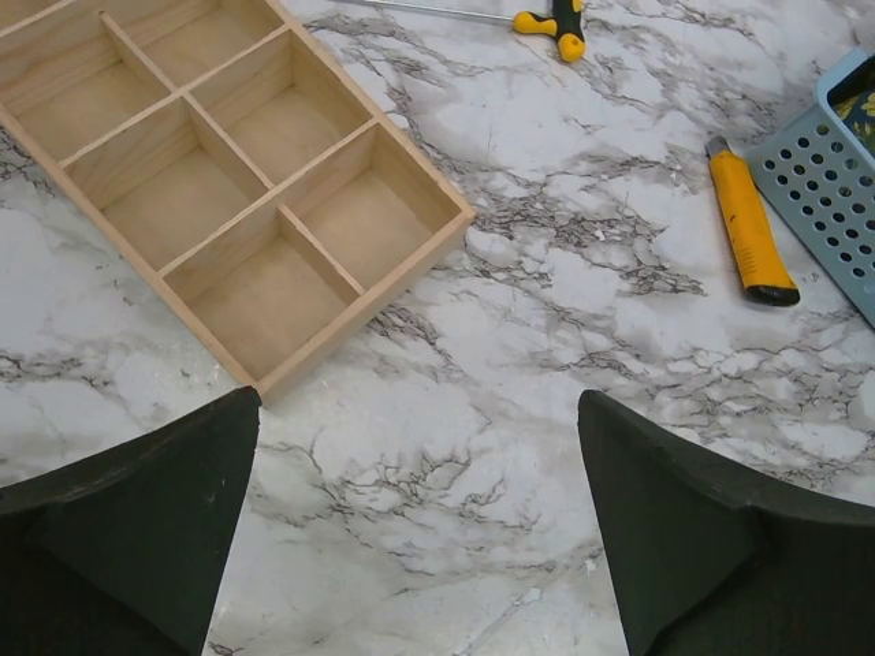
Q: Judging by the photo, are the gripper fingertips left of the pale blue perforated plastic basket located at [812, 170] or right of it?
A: Left
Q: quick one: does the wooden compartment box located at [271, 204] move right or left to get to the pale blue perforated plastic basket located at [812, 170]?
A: Right
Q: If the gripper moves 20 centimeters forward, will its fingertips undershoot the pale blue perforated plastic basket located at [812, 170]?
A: Yes
